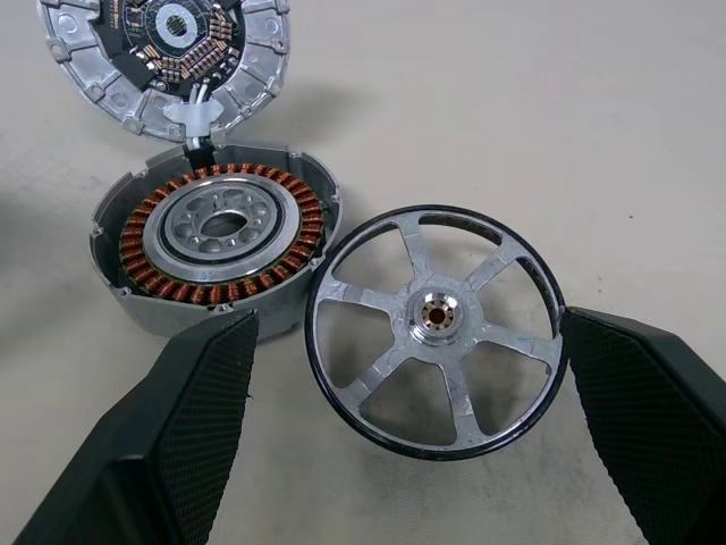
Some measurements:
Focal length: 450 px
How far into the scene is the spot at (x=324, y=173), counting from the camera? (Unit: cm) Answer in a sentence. I'd say 18 centimeters.
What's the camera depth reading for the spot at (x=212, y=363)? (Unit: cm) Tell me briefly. About 7 centimeters from the camera.
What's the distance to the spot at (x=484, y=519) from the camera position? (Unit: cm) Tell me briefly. Maybe 13 centimeters.
